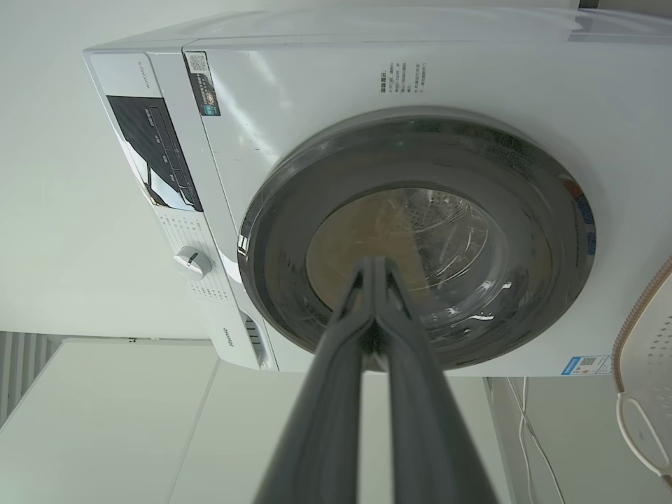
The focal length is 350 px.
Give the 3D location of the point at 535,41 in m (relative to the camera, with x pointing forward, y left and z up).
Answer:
(0.317, -0.195, 0.208)

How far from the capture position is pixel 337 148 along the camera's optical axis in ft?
1.170

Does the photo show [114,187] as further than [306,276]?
Yes

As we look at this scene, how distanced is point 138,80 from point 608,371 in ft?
3.033

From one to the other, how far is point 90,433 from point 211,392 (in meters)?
0.404

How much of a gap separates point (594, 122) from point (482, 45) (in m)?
0.159

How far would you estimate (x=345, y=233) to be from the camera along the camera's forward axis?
50.7 cm

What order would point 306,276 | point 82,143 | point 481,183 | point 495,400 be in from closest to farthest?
point 481,183 → point 306,276 → point 82,143 → point 495,400

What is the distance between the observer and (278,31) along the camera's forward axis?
401 mm

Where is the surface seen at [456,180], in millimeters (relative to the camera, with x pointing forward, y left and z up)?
(390, -139, 83)

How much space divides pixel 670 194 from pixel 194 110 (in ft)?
1.961

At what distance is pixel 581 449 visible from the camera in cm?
82.9

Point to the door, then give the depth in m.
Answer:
[554,231], 0.407 m

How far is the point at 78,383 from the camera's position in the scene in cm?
143.3

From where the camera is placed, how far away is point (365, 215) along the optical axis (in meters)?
0.492

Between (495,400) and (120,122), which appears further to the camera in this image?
(495,400)

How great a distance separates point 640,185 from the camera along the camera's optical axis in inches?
15.57

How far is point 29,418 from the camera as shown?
52.22 inches
